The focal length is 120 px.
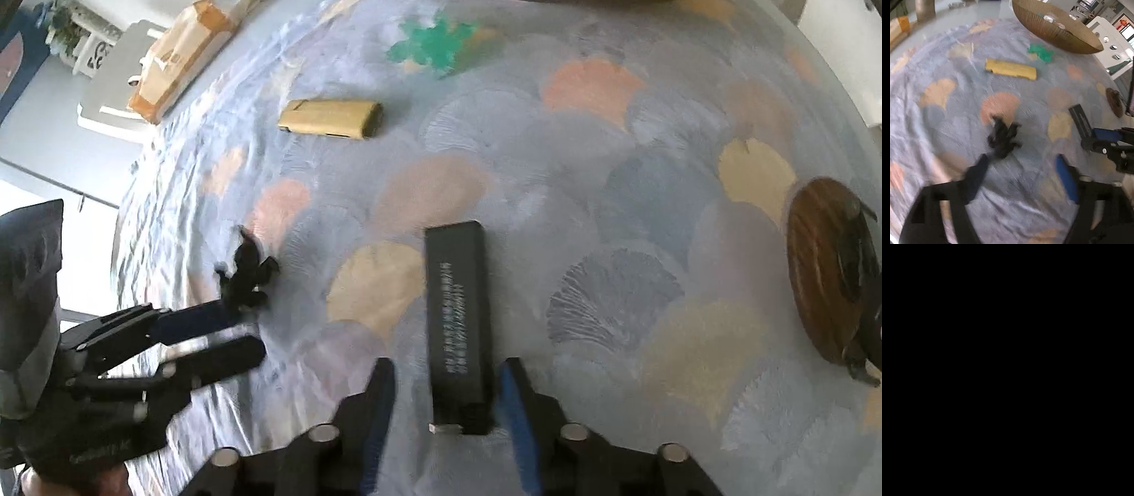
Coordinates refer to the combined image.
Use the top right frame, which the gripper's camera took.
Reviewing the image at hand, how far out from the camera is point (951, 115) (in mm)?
127

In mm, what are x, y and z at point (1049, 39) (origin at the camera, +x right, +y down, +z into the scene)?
(71, -166, 180)

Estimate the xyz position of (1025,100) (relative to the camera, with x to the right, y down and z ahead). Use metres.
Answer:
(0.017, -0.030, 0.156)

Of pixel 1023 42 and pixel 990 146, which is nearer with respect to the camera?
pixel 990 146

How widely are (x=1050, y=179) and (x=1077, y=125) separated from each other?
94mm

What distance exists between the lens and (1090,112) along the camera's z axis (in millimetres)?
182

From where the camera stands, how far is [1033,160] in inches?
5.26

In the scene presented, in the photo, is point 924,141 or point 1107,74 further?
point 1107,74

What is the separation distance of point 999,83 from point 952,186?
0.136 m

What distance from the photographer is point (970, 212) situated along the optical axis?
0.097 meters

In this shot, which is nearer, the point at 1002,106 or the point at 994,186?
the point at 994,186

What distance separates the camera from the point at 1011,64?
15.8 centimetres

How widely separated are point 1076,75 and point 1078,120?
0.116m

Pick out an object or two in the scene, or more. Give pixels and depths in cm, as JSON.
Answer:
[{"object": "large brown corrugated bowl", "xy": [1052, 28], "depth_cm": 14.0}, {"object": "yellow block", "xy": [1010, 69], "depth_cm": 15.4}, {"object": "round dark wooden coaster", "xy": [1114, 102], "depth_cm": 21.3}]

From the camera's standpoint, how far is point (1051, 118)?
157 mm

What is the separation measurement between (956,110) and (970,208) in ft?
0.384

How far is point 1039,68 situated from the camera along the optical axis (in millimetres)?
182

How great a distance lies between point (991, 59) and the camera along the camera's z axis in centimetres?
15.2
